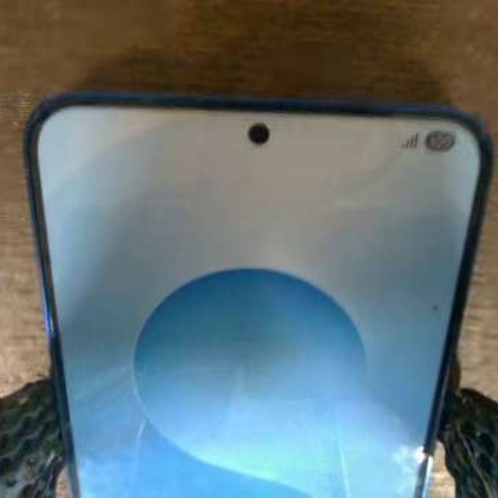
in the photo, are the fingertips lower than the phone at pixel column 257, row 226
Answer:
Yes.
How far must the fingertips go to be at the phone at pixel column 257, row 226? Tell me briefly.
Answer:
Distance is 4.3 centimeters.
